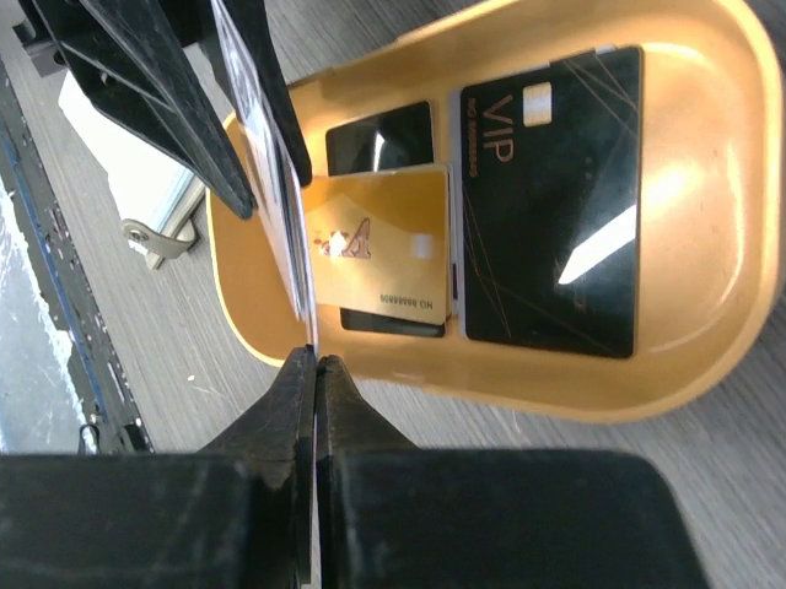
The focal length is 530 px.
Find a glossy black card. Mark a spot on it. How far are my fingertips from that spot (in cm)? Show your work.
Where the fingertips would meet: at (316, 365), depth ≈ 14.9 cm
Glossy black card: at (553, 117), depth ≈ 15.5 cm
Ahead = object depth - fingertip depth = 15.5 - 14.9 = 0.6 cm
Right of the fingertips ≈ 6.9 cm
Down from the fingertips ≈ -7.2 cm
Straight-line distance = √(ahead² + right² + down²) = √(0.6² + 6.9² + (-7.2)²) = 10.0 cm
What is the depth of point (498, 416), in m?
0.191
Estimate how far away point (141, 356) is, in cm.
40.0
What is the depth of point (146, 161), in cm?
32.3
